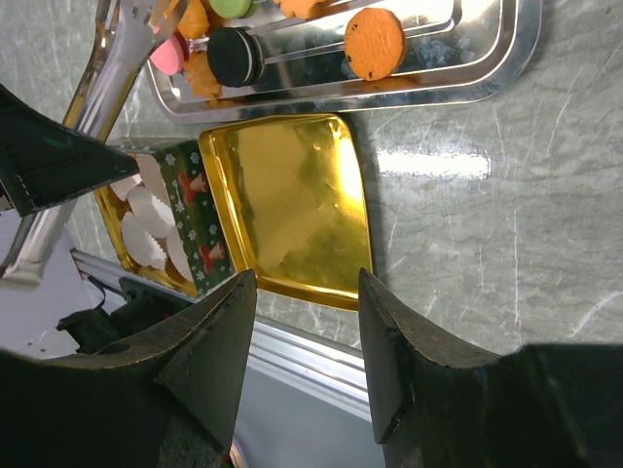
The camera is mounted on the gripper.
Please indicate whether the orange cookie at (375, 36) is to the right or left of the gripper jaws in the image. Answer: right
Can you tell me which way the gripper should slide sideways to line up with the silver tray at (468, 46)? Answer: right
